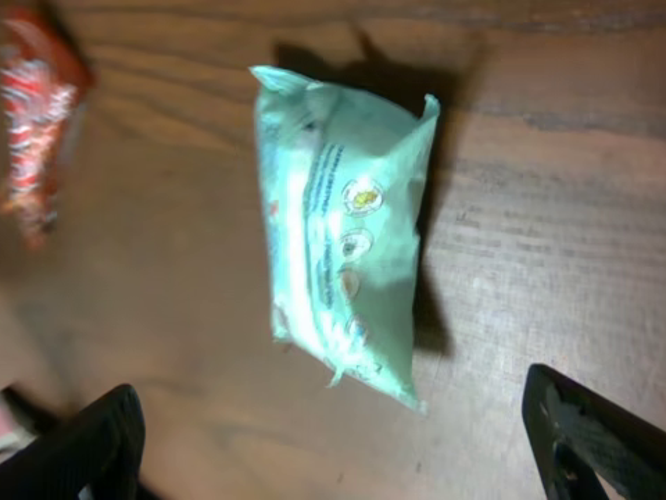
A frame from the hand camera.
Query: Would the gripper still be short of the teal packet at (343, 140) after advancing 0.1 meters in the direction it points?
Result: Nope.
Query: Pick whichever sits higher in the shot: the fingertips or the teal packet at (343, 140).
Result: The teal packet at (343, 140).
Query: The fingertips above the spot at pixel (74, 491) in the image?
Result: Yep.
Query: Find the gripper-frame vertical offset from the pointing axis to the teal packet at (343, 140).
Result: Up: 0.043 meters.
